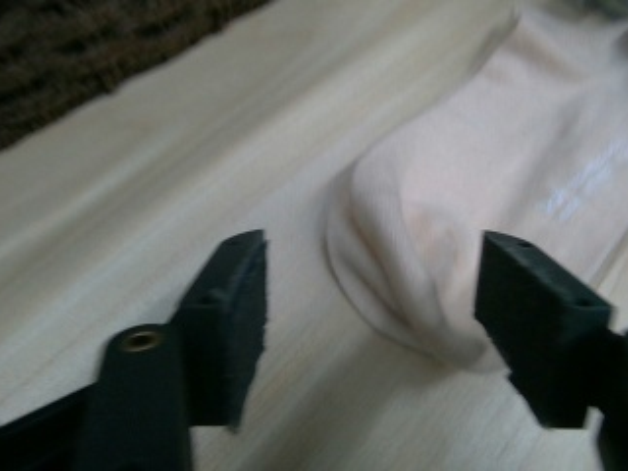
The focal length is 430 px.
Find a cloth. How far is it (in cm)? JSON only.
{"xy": [538, 159], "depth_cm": 16.5}
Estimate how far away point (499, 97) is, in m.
0.18
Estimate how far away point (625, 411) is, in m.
0.06
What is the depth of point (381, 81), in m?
0.18
